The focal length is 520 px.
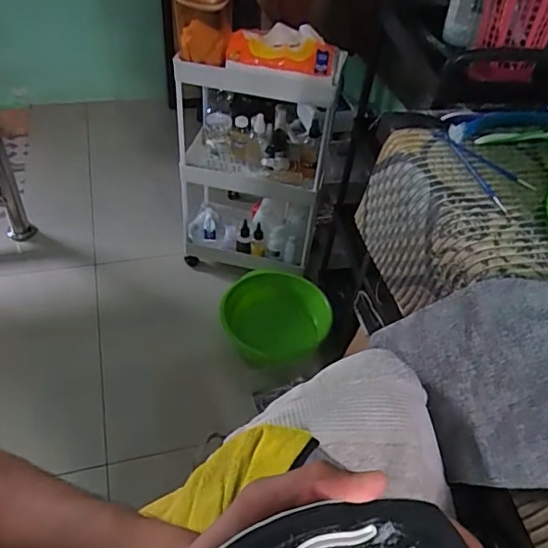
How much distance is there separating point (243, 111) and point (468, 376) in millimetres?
1011

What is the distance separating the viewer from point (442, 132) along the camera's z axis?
676mm

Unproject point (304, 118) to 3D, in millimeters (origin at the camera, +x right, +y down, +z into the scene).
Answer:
(92, -475, 1581)

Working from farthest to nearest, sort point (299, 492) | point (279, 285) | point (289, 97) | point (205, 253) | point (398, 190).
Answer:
point (205, 253) → point (279, 285) → point (289, 97) → point (398, 190) → point (299, 492)

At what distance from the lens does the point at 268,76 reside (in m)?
1.106

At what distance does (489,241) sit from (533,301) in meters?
0.092

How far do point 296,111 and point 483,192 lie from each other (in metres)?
1.010

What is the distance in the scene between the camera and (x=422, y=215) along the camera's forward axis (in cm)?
60.9

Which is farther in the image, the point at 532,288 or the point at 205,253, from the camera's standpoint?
the point at 205,253

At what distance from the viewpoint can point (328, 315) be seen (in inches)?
51.60

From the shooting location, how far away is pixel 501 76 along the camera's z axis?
757 millimetres

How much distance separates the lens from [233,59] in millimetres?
1086

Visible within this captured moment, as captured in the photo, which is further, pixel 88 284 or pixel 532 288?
pixel 88 284

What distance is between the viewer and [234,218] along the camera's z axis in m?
1.553

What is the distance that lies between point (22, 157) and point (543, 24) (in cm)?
233.6

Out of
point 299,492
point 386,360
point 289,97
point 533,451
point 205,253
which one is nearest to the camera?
point 299,492

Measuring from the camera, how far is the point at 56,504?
31.6cm

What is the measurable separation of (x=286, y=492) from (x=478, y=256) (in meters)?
0.385

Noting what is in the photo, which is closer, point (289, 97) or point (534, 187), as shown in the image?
point (534, 187)

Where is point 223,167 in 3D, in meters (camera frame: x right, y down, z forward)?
(-0.138, -0.292, 1.410)

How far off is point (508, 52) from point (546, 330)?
46.6cm

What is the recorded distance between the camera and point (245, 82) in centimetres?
113.6

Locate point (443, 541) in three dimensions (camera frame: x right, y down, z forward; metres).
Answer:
(0.076, 0.120, 0.232)
